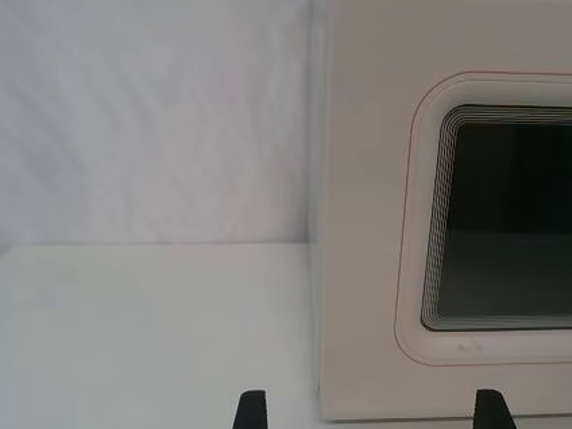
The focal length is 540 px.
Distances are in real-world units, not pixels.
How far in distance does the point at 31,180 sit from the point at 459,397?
18.11 inches

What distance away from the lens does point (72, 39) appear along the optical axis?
50.7 centimetres

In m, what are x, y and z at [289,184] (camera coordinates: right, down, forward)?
(0.005, -0.032, 0.569)

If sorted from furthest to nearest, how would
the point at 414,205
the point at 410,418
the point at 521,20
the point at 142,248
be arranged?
1. the point at 142,248
2. the point at 410,418
3. the point at 414,205
4. the point at 521,20

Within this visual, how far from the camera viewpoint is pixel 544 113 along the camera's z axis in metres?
0.240

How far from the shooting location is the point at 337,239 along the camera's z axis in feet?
0.867

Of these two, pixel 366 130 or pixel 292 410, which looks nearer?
pixel 366 130

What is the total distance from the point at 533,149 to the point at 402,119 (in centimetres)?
6.8

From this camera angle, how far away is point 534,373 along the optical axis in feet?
0.972

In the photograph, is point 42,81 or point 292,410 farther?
point 42,81

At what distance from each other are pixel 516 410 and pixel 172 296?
0.989 ft

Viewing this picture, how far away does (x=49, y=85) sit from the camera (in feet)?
1.721

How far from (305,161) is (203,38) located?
0.154 m

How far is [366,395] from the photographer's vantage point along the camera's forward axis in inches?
11.99

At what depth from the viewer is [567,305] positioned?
0.284 metres

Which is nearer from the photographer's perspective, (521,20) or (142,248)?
(521,20)

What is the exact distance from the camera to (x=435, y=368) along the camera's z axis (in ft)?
0.971

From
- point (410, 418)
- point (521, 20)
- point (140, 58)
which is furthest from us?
point (140, 58)

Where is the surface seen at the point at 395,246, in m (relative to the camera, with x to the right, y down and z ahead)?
(0.055, 0.016, 0.265)

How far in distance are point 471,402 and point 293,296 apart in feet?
0.685

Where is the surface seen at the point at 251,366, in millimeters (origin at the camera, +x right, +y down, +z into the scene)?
(-24, 111, 392)

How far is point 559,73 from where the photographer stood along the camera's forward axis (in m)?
0.229

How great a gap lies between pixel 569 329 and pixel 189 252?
380mm
